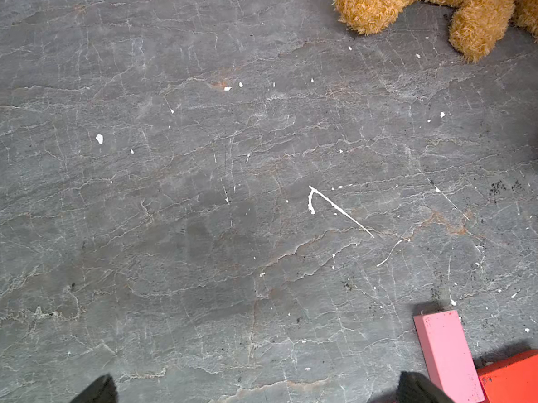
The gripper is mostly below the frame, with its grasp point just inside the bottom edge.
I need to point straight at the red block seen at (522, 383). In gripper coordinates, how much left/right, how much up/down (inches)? 7.3 in to the right / 4.1 in down
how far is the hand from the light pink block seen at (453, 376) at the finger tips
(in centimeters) 18.8 cm
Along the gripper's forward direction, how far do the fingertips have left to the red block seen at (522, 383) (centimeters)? 8.3 cm
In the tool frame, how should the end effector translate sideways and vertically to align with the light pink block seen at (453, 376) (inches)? 5.4 in to the right / 3.9 in down
